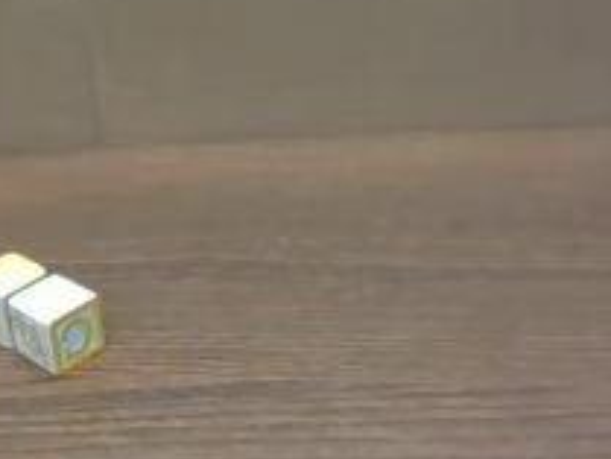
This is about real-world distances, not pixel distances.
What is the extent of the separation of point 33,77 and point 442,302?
31.5cm

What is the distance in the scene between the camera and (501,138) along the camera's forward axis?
62.3cm

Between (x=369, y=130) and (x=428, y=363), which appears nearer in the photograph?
(x=428, y=363)

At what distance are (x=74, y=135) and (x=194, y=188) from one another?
0.114 metres

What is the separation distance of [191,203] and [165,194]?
20 millimetres

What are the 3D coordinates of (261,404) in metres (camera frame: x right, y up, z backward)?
(-0.020, -0.072, -0.401)

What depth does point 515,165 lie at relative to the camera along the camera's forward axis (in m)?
0.590

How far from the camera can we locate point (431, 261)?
0.497 meters

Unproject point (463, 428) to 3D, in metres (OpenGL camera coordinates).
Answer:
(0.056, -0.075, -0.391)

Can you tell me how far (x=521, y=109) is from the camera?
626 millimetres

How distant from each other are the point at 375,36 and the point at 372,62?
0.017m

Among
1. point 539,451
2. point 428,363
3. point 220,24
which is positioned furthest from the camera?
point 220,24

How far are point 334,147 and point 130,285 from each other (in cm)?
19.0

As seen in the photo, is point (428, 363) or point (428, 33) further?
point (428, 33)

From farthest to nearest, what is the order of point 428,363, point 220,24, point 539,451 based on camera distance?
1. point 220,24
2. point 428,363
3. point 539,451

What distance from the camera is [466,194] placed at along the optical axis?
0.559 metres

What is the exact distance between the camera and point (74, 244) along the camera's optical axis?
0.523 metres

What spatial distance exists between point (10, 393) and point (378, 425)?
0.511ft

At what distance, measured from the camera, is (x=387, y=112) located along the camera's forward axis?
0.627 metres

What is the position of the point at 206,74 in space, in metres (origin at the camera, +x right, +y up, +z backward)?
(-0.065, 0.100, -0.617)

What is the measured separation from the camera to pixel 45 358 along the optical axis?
1.360 feet

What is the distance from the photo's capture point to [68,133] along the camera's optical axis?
637 millimetres

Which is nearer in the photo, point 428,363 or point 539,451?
point 539,451
